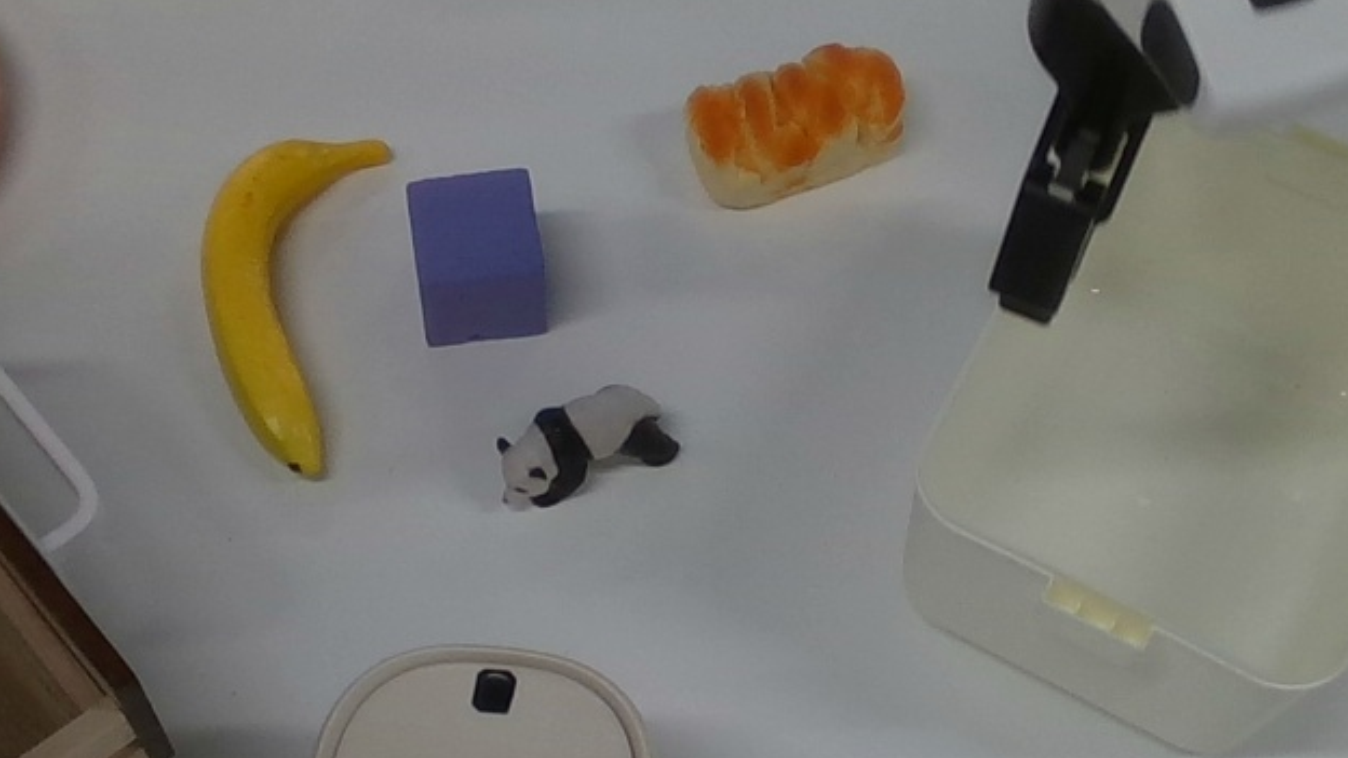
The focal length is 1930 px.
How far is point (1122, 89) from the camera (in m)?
0.644
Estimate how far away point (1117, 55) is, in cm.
63.1
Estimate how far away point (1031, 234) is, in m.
0.675
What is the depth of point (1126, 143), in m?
0.686
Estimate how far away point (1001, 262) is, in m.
0.693
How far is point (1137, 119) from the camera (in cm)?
68.2
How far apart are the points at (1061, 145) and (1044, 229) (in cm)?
3.0
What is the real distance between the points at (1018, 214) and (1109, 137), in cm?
4.0
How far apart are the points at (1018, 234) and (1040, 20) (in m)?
0.074
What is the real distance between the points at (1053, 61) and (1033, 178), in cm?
4.0
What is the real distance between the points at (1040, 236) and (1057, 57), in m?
0.062
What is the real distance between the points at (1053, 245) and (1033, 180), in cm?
2.7
